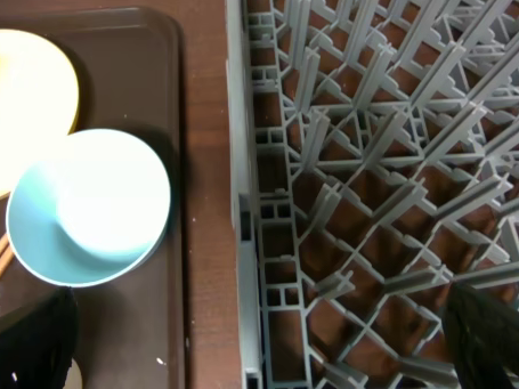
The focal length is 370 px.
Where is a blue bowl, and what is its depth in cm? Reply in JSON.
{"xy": [90, 195], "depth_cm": 30.6}
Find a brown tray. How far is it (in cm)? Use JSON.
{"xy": [118, 42], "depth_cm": 37.9}
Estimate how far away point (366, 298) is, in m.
0.28
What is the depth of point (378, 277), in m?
0.28
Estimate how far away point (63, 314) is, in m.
0.09
